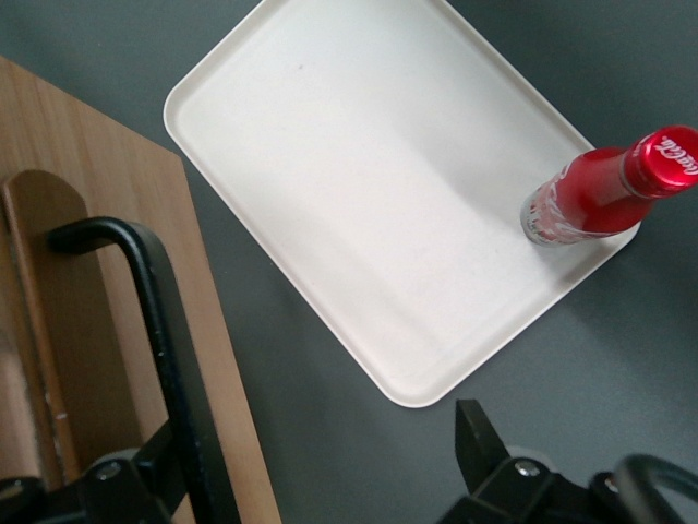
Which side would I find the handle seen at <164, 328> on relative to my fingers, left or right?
Left
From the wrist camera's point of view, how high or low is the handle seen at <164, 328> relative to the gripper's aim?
3.9 cm up
